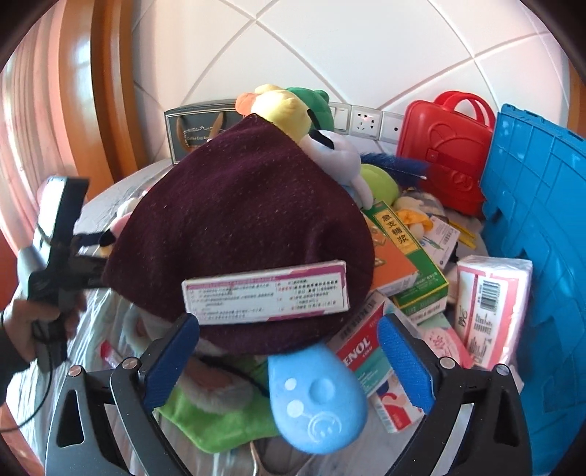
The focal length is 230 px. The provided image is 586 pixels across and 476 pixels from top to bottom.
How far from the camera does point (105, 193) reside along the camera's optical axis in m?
0.52

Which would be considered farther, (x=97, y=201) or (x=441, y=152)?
(x=97, y=201)

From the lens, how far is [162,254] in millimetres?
127

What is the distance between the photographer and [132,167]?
67.0 cm

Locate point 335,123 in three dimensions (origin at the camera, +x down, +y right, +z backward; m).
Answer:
(-0.351, 0.130, -0.545)

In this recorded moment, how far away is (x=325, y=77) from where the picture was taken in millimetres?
466

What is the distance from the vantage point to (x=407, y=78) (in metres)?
0.40

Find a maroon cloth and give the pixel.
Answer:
(238, 227)

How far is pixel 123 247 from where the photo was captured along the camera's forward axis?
5.00 inches

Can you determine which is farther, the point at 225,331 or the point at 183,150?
the point at 183,150

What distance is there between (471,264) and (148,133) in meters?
1.02

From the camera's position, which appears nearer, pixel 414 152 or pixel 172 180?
pixel 172 180

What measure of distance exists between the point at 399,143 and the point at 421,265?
0.42m

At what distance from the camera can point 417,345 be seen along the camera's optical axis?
0.261 feet

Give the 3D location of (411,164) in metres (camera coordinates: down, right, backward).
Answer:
(-0.162, 0.231, -0.358)

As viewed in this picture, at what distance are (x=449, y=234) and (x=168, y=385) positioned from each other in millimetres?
401

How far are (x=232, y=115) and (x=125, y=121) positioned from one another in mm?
455

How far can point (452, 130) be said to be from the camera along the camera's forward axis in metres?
0.34

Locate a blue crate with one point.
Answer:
(534, 249)
